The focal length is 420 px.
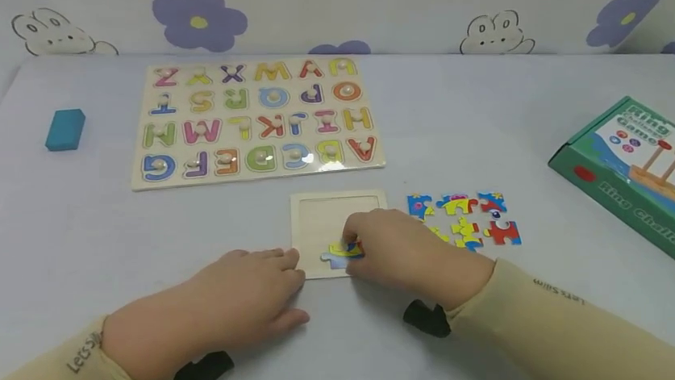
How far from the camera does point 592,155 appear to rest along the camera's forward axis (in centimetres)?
47.4

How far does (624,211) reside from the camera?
0.475 meters

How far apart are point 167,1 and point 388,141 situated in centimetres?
35.0

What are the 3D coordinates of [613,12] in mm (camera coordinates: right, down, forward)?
(405, -288, 585)

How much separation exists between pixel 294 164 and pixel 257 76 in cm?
17.6

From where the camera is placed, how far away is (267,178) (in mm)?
498

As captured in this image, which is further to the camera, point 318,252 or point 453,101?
point 453,101

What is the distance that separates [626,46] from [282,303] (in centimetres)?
71.3

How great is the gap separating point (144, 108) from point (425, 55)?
414 mm

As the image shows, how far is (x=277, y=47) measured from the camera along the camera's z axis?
60.3cm

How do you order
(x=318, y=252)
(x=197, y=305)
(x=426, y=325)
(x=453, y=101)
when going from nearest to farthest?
1. (x=197, y=305)
2. (x=426, y=325)
3. (x=318, y=252)
4. (x=453, y=101)

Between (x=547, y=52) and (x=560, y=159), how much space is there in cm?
24.7

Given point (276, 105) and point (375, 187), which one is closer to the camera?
point (375, 187)

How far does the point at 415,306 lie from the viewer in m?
0.407

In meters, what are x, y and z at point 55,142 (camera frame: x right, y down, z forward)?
(-0.334, -0.063, 0.504)

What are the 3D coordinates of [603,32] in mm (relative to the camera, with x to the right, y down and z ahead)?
(410, -269, 618)

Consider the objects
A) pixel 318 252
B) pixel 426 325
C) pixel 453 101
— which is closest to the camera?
pixel 426 325

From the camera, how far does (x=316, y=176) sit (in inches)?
19.77

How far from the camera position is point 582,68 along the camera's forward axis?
636 millimetres

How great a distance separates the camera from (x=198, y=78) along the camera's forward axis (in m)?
0.581

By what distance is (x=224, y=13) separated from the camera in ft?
1.788

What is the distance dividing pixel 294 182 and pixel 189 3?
11.74 inches
